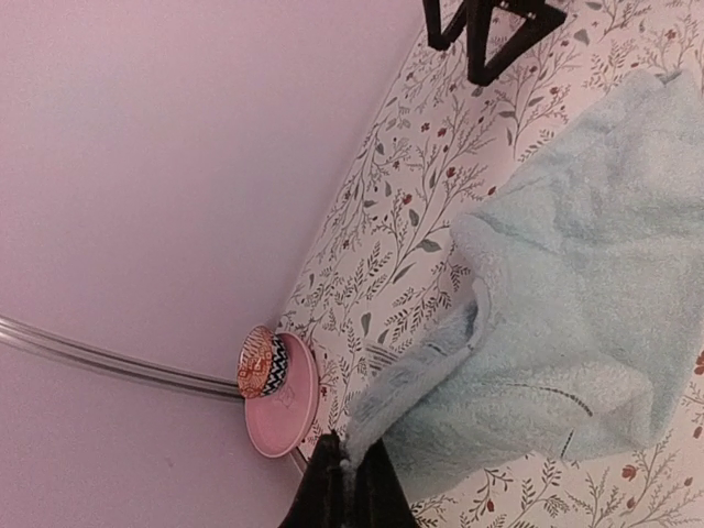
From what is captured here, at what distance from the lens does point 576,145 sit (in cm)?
30.4

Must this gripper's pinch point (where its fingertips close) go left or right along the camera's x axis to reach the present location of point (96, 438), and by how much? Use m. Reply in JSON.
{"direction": "left", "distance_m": 0.338}

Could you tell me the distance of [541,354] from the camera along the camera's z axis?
285mm

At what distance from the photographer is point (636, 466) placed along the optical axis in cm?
19.2

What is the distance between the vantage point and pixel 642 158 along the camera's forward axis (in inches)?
9.71

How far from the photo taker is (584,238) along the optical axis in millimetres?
282

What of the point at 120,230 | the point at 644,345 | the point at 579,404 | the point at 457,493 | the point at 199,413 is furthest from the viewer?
the point at 199,413

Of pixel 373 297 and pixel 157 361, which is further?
pixel 157 361

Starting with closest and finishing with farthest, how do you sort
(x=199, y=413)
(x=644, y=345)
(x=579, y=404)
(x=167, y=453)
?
1. (x=644, y=345)
2. (x=579, y=404)
3. (x=167, y=453)
4. (x=199, y=413)

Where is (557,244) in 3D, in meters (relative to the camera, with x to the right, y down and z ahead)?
(0.186, -0.013, 0.301)

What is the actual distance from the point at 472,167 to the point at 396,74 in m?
0.313

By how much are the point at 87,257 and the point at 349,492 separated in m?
0.576

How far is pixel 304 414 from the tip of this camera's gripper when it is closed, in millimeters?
454

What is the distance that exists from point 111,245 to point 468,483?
0.565m

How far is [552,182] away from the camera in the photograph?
1.037ft

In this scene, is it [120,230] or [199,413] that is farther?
[199,413]

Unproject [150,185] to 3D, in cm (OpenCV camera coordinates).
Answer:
(-29.9, -11.0, 50.4)

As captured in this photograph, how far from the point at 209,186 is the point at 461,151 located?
1.229 ft

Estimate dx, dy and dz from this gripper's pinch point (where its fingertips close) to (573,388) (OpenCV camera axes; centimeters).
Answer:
(18.4, 5.5, 16.4)

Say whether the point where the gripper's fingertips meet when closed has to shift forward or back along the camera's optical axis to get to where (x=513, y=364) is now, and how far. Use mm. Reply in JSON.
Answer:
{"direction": "forward", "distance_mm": 203}

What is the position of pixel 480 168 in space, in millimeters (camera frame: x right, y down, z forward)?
(154, -105, 413)

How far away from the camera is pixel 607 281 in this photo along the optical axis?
261 millimetres

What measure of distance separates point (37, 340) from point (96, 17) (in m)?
0.502

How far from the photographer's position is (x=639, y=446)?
0.199 metres

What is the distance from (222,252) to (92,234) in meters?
0.216

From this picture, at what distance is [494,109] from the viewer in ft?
1.384

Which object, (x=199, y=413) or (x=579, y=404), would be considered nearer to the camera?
(x=579, y=404)
